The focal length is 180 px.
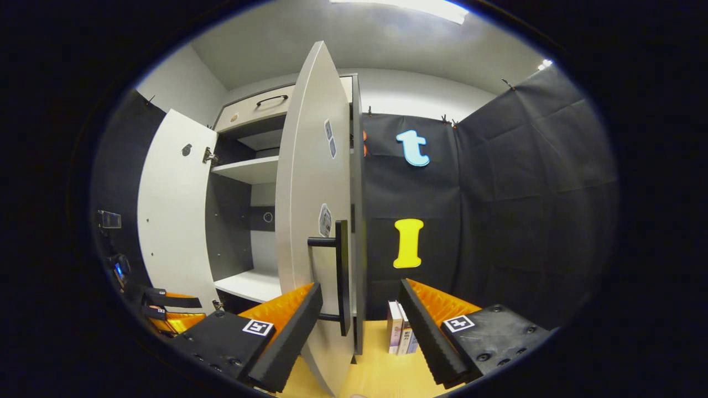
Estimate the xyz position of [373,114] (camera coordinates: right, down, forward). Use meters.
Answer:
(0.121, -0.667, 1.024)

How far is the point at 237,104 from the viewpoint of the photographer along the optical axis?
444 mm

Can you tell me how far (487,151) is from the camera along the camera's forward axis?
757 mm

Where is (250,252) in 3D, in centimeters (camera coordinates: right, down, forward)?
(-45.7, 24.4, 64.5)

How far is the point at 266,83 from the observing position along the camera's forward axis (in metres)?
1.22

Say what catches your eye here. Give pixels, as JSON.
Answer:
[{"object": "counter", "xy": [381, 376]}]

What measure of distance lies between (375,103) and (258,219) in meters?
1.17

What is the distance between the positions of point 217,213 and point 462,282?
1278mm

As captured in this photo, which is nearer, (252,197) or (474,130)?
(252,197)

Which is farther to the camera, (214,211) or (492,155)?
(492,155)

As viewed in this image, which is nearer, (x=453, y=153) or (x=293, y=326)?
(x=293, y=326)

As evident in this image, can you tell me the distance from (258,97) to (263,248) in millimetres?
664

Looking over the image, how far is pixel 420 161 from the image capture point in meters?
0.97

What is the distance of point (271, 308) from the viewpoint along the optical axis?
0.295ft

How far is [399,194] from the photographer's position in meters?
0.95

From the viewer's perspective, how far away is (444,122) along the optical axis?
103.2 cm

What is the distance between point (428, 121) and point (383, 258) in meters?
1.05

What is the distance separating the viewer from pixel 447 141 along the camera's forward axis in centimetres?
100.4
